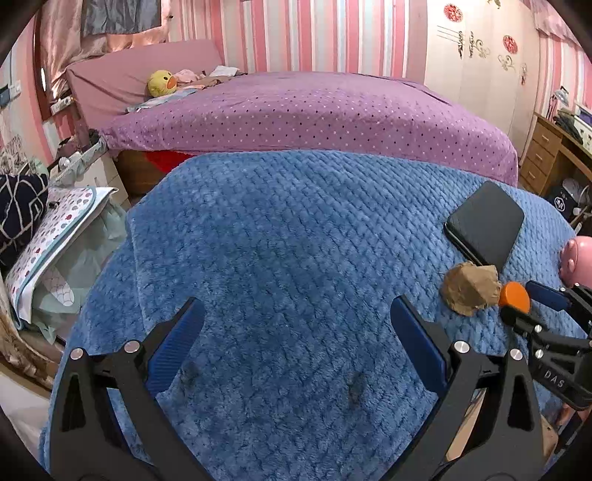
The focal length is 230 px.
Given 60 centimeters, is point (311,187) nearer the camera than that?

Yep.

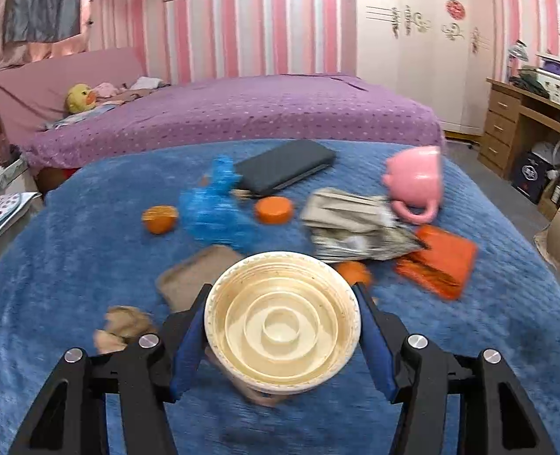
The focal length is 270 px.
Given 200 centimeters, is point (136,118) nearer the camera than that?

Yep.

